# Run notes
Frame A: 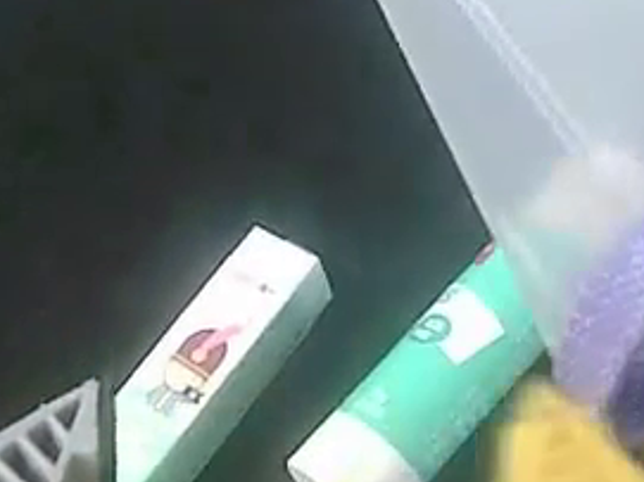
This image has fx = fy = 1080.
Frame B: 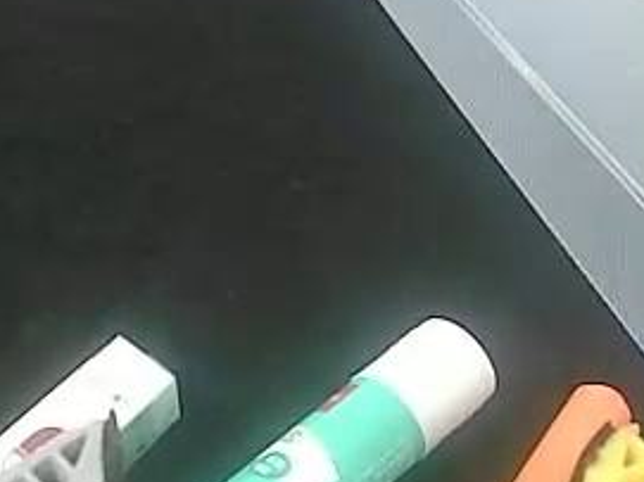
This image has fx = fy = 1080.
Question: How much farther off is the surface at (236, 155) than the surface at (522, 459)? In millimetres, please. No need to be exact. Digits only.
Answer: 49

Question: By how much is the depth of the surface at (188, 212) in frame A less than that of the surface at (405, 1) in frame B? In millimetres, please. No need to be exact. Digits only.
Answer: 63

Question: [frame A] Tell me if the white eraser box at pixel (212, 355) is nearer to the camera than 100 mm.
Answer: Nope

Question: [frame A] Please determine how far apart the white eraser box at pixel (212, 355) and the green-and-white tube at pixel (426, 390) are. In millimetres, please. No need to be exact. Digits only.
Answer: 41

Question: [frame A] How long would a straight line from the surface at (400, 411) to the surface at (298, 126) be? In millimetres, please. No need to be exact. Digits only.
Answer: 85

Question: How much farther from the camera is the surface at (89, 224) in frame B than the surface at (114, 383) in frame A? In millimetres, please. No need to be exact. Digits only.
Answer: 34

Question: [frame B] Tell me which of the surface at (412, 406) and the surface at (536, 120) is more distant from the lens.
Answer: surface at (536, 120)

